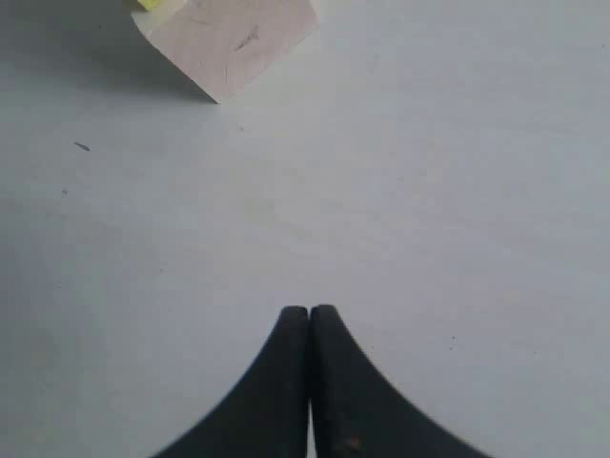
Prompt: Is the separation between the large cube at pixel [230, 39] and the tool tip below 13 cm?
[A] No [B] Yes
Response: [A]

